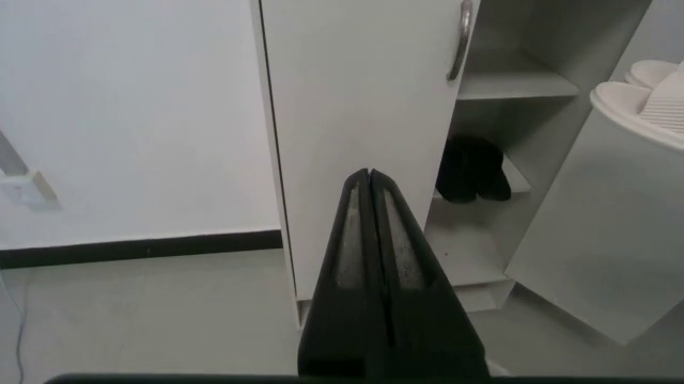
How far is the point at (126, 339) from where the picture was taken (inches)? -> 33.4in
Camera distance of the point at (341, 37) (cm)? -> 39.4cm
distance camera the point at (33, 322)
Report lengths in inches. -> 34.4in
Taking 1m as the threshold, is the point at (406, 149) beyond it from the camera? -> nope
